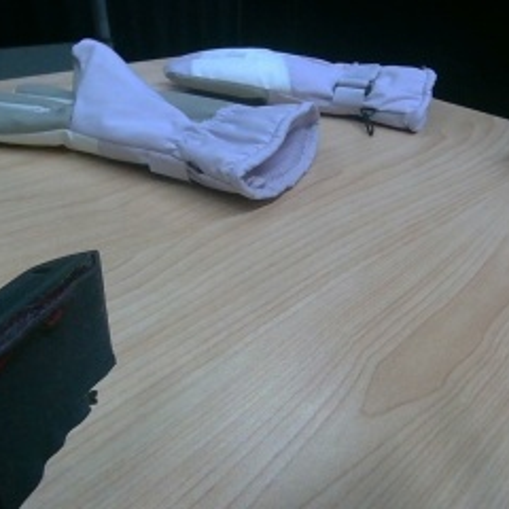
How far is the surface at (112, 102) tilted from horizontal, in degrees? Around 27 degrees
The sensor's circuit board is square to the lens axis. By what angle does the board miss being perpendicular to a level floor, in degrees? Around 35 degrees
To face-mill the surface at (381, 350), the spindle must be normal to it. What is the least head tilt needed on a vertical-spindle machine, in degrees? Around 0 degrees
